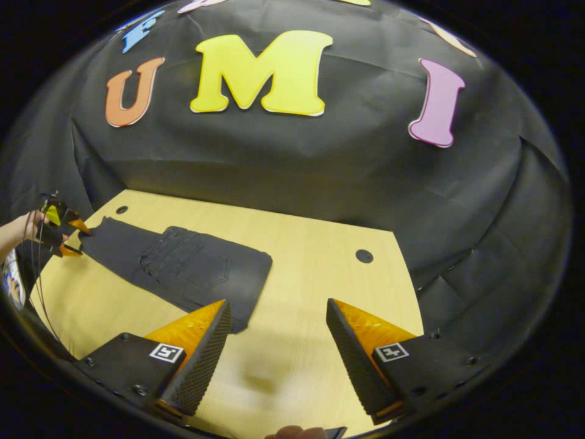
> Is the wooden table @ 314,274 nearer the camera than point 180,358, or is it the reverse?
Point 180,358, by the look of it.
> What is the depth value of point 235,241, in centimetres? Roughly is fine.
The depth is 53 cm.
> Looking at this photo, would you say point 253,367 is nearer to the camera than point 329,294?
yes
